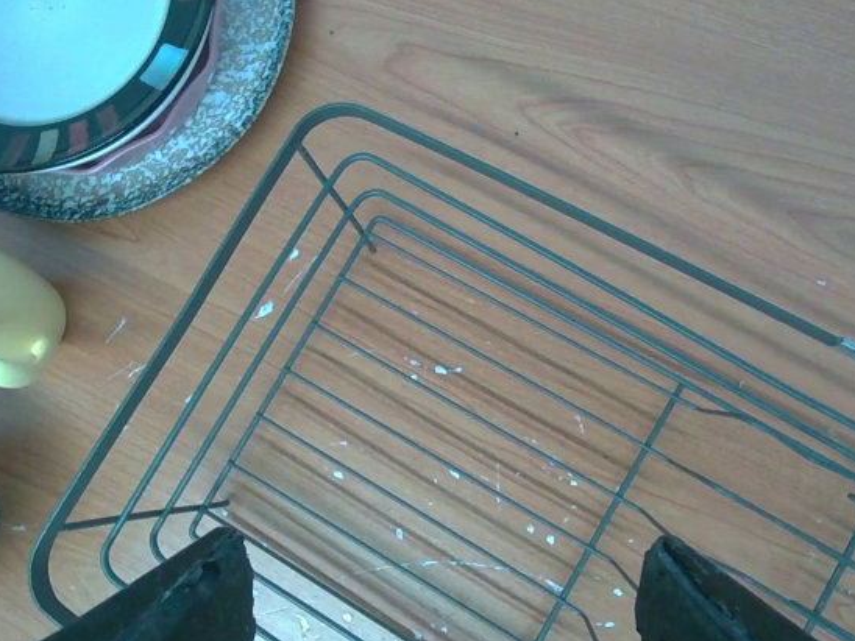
For the speckled grey-rimmed plate @ column 258, row 16 to come late in a sideways sweep across the picture, which side should the sweep start on, left or right?
=> Right
Should the operator aim the camera further right or left to frame the bowl @ column 56, row 63 in the middle?
=> Left
Is the yellow mug @ column 0, row 309's pixel x-coordinate less than half the image width?
=> Yes
